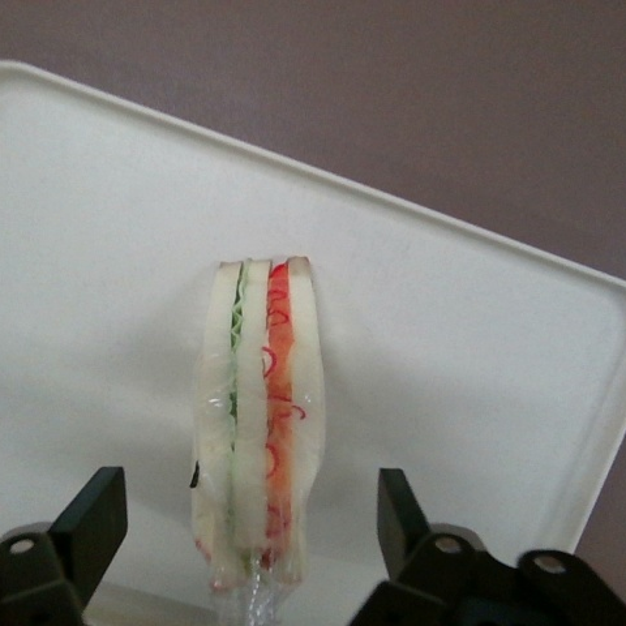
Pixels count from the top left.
**Question:** How far past the fingertips, in the pointing direction, is the wedge at (258, 432)? Reply in plain English.
**Answer:** 0.034m from the fingertips.

**Question:** What up/down adjustment of the end effector, in its own frame, centers it on the wedge at (258, 432)? Reply in plain English.
**Answer:** 0.003m up in the tool frame.

